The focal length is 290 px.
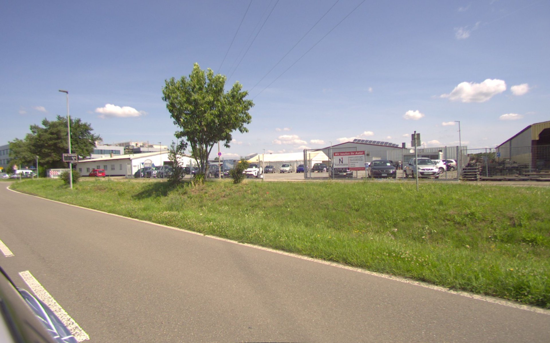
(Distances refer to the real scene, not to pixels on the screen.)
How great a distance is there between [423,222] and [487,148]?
18799mm

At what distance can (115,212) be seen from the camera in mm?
11277

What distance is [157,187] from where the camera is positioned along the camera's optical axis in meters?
17.7

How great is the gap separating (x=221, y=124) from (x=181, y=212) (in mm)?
5699

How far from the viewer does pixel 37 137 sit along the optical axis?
50.1 meters

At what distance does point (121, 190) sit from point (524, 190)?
21.4 meters

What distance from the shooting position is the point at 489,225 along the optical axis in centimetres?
616

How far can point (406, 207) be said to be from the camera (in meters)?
7.68

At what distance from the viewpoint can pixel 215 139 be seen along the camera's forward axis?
15.4m

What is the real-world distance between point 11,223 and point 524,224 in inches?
555

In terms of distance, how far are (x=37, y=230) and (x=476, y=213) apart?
1140cm

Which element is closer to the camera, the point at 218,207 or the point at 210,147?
the point at 218,207

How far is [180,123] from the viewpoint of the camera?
15295 millimetres

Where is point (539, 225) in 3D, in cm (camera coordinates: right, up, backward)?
(528, -106, -563)

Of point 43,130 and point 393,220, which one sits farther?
point 43,130

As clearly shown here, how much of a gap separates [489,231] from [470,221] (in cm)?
50

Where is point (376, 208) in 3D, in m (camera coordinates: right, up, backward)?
(2.97, -1.05, -8.06)

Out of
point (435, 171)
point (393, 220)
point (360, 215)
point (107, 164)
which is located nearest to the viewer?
point (393, 220)

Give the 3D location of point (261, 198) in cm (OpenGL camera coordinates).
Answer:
(-35, -109, -1128)

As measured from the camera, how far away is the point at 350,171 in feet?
71.0

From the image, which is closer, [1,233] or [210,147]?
[1,233]

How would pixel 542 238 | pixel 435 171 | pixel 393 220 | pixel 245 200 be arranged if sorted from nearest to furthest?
pixel 542 238 < pixel 393 220 < pixel 245 200 < pixel 435 171

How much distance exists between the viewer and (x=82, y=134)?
61.2 meters
